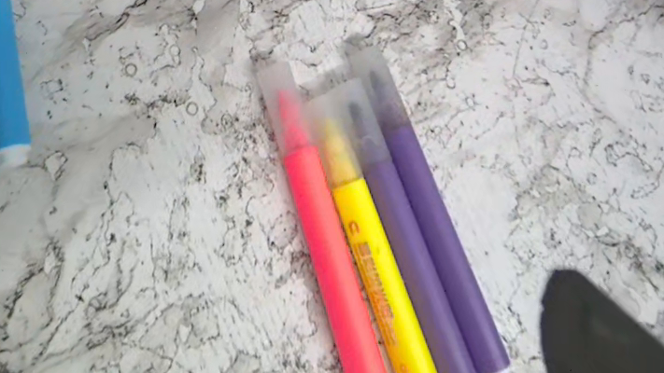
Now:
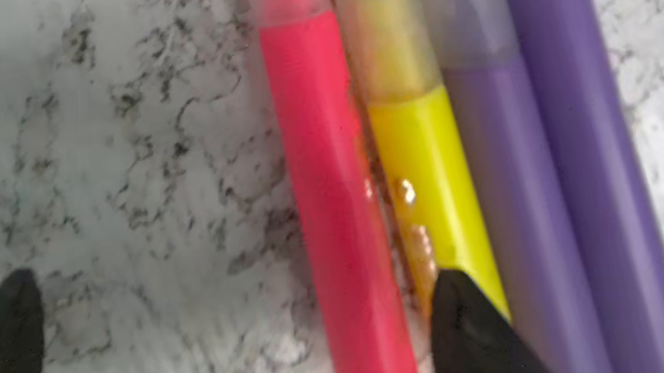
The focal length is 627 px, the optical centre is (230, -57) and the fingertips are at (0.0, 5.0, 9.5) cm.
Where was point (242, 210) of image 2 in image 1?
[279, 253]
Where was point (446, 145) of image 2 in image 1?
[368, 204]
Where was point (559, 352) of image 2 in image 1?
[429, 303]
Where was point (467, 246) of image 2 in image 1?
[384, 256]
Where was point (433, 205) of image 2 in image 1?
[367, 233]
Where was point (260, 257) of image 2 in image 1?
[289, 277]
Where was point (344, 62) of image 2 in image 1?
[321, 168]
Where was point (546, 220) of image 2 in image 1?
[414, 238]
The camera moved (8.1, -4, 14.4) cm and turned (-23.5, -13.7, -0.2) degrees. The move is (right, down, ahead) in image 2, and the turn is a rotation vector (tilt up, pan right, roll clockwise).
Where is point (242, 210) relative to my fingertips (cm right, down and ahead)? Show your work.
In image 1: (279, 253)
Lens distortion: small, but non-square pixels can throw off triangulation
Depth by eye ≈ 12.4 cm
Right of the camera ≈ 0.2 cm
Down from the camera ≈ 4.9 cm
From the fingertips = (right, down, depth) − fingertips = (0.2, 4.9, 12.4) − (0.0, 5.0, 9.5) = (0.2, -0.1, 2.9) cm
If I closed now, would that point be between the fingertips? no
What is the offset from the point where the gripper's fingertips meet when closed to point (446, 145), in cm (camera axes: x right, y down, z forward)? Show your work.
In image 1: (368, 204)
Lens distortion: small, but non-square pixels can throw off triangulation
Depth by eye ≈ 11.4 cm
Right of the camera ≈ 3.9 cm
Down from the camera ≈ 3.4 cm
From the fingertips = (right, down, depth) − fingertips = (3.9, 3.4, 11.4) − (0.0, 5.0, 9.5) = (3.9, -1.6, 1.9) cm
If I closed now, would that point be between the fingertips? no
